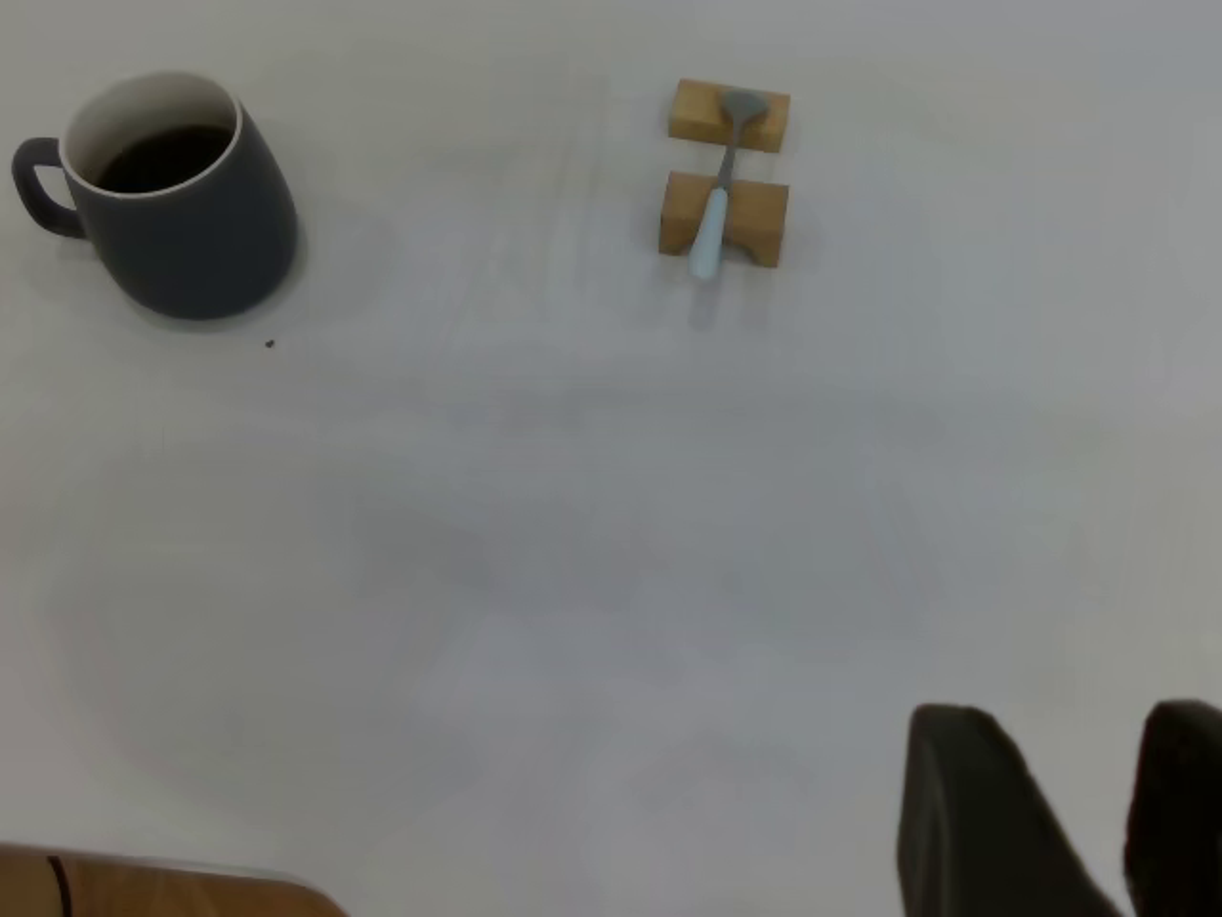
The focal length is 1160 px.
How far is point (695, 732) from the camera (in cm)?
46.9
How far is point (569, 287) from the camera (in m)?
0.57
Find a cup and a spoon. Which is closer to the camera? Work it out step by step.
Cup: pixel (191, 220), depth ≈ 51.3 cm
Spoon: pixel (716, 213), depth ≈ 56.4 cm
Compare the depths: 51.3 < 56.4
Answer: cup
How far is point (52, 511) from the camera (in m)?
0.52
